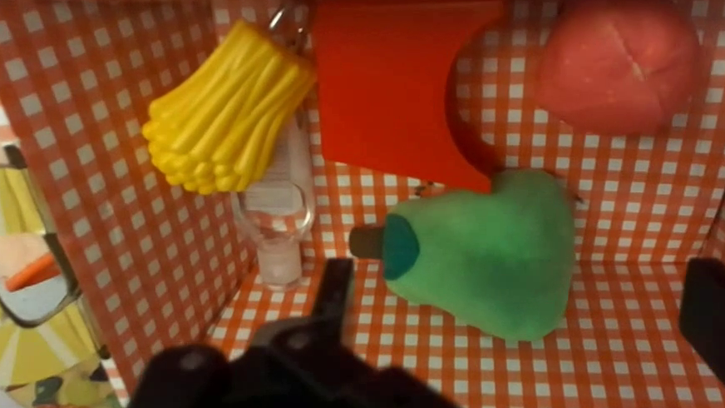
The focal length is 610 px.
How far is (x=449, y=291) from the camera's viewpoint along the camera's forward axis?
237 millimetres

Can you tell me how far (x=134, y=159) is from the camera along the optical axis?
21.8 cm

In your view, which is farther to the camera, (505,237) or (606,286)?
(606,286)

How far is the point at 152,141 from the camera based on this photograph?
0.715 feet

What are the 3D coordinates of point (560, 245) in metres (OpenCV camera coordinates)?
(0.077, 0.016, 0.232)

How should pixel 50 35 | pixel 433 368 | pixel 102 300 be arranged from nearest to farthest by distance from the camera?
pixel 50 35 → pixel 102 300 → pixel 433 368

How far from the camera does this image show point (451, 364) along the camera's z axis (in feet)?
0.830

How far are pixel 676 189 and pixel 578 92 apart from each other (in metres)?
0.091

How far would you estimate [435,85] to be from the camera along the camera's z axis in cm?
21.1

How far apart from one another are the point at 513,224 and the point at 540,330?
44mm

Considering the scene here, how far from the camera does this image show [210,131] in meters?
0.215

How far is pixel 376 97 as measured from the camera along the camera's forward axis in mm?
220

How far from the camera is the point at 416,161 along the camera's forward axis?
23.1 cm

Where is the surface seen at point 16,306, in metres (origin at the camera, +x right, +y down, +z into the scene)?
(-0.112, 0.033, 0.205)

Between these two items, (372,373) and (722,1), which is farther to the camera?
(722,1)

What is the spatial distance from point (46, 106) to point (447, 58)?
0.408 feet

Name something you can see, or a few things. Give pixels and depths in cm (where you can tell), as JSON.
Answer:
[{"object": "plushy", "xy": [480, 253], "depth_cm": 22.5}, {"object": "red round toy", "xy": [622, 60], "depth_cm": 18.3}, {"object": "clear bottle", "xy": [278, 220]}]
